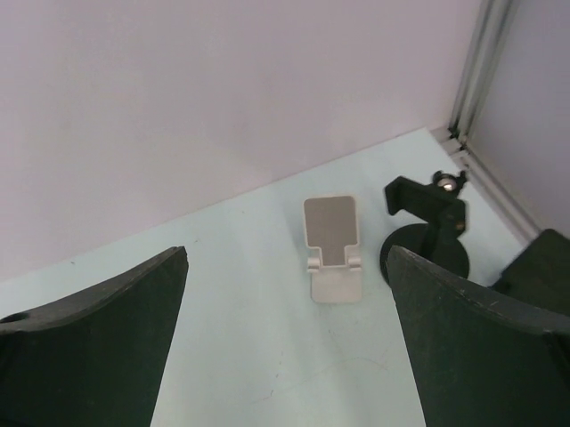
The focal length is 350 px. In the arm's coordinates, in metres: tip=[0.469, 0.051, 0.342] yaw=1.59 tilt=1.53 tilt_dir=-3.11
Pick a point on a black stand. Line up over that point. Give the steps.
Black stand: pixel (434, 202)
Spot straight below the gripper: (348, 389)
Gap right in the picture ≈ 0.101 m
Gap up in the picture ≈ 0.114 m
Picture right, in the arm's axes = (cos(yaw), sin(yaw)) = (cos(1.59), sin(1.59)) = (-0.019, 1.000)
Picture up, in the arm's axes = (-sin(yaw), cos(yaw)) = (-1.000, -0.019)
Move = gap right × picture right + gap up × picture up = 0.101 × (-0.019, 1.000) + 0.114 × (-1.000, -0.019) = (-0.116, 0.099) m
Target = tip + move = (0.469, 0.051) + (-0.116, 0.099) = (0.353, 0.150) m
Distance to move = √((-0.116)² + 0.099²) = 0.153 m
Lined up before moving (within 0.02 m)? 0.153 ≥ 0.02, so no
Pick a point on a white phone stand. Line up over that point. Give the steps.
White phone stand: pixel (331, 220)
Spot straight below the gripper: (348, 389)
Gap right in the picture ≈ 0.005 m, after correcting for the viewing angle (in raw pixels, the point is left of the landing spot)
Gap up in the picture ≈ 0.164 m
Picture right, in the arm's axes = (cos(yaw), sin(yaw)) = (cos(1.59), sin(1.59)) = (-0.019, 1.000)
Picture up, in the arm's axes = (-sin(yaw), cos(yaw)) = (-1.000, -0.019)
Move = gap right × picture right + gap up × picture up = 0.005 × (-0.019, 1.000) + 0.164 × (-1.000, -0.019) = (-0.164, 0.002) m
Target = tip + move = (0.469, 0.051) + (-0.164, 0.002) = (0.305, 0.053) m
Distance to move = √((-0.164)² + 0.002²) = 0.164 m
Lined up before moving (within 0.02 m)? 0.164 ≥ 0.02, so no
